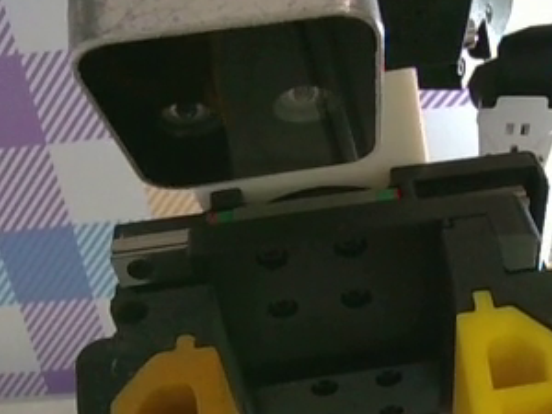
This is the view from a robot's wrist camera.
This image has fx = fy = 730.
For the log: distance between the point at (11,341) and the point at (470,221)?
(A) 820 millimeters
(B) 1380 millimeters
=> (A)
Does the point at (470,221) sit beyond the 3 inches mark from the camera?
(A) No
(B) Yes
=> (B)
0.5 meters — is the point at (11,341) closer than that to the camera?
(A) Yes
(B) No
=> (B)
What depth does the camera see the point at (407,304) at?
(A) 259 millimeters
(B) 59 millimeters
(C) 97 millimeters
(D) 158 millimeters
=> (D)
